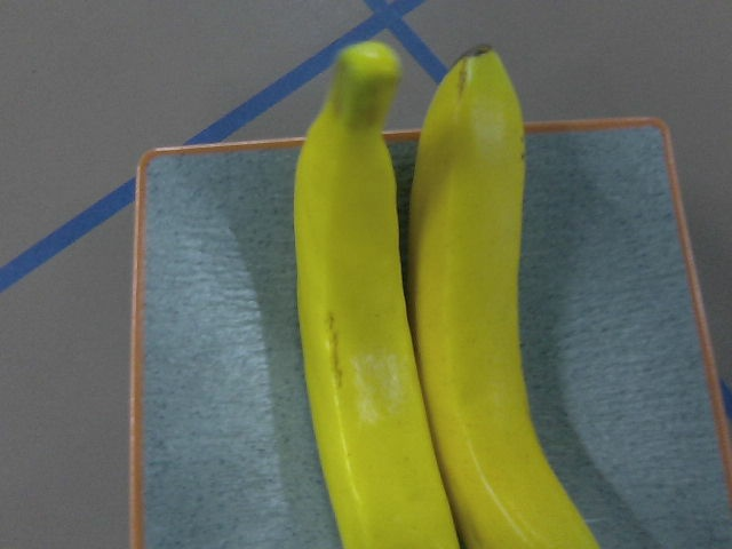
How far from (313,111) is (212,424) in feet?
0.561

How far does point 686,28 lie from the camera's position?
0.312 m

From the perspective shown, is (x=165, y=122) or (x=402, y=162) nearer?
(x=402, y=162)

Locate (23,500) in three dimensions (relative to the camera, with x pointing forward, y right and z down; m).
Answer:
(0.229, -0.149, 0.097)

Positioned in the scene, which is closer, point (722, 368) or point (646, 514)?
point (646, 514)

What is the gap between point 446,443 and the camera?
0.498 ft

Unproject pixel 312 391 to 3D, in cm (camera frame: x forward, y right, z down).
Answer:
(15.7, -1.6, 3.4)

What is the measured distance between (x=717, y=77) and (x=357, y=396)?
0.988ft

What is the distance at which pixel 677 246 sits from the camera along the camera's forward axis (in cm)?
20.2

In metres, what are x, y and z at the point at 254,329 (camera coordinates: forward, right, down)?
(0.186, -0.039, 0.019)

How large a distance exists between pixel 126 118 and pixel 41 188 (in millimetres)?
53

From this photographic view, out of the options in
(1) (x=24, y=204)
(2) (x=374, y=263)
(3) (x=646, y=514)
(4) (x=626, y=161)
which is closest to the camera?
(2) (x=374, y=263)

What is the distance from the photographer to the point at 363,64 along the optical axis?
0.483 ft

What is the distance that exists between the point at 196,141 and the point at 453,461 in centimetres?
20.4

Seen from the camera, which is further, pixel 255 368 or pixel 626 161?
pixel 626 161

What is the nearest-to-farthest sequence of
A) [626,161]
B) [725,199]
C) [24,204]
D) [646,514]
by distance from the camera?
[646,514] → [626,161] → [24,204] → [725,199]

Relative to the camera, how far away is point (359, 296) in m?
0.155

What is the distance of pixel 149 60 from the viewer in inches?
10.85

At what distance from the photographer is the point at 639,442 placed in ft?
0.607

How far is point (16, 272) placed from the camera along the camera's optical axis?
0.815 ft

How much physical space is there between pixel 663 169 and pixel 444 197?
0.105 meters

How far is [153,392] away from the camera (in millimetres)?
179

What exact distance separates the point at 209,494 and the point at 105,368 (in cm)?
10.2
